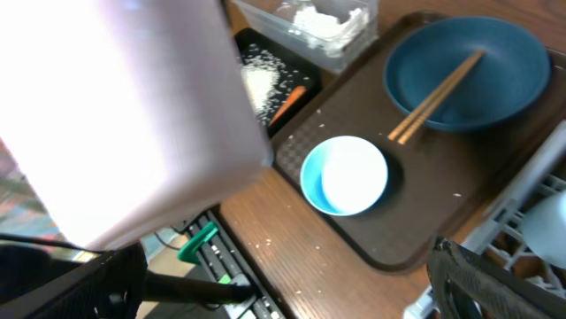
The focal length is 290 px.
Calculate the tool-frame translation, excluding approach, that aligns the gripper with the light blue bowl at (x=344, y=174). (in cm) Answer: 9.8 centimetres right and 13.8 centimetres down
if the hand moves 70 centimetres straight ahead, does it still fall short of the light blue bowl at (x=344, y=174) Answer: no
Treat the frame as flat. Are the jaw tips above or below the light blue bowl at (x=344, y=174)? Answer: below
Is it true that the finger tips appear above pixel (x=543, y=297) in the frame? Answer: yes
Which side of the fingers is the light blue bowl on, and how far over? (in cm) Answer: 9.8 centimetres right
